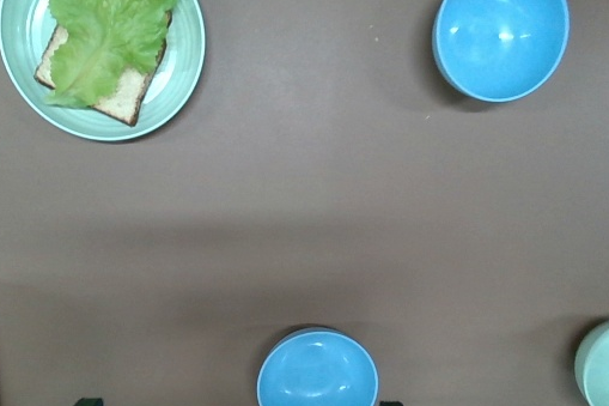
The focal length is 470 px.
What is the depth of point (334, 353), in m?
0.543
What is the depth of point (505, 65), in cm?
49.7
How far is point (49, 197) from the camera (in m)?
0.502
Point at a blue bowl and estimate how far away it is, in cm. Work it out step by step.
Location: (501, 25)
Opposite edges: (444, 0), (560, 58)
Span in pixels = √((560 - 444)² + (58 - 0)²) = 130 px
Actual span ≈ 13.1 cm
Depth = focal length · actual span / span in pixels = 470 · 13.1 / 130 = 47.4 cm
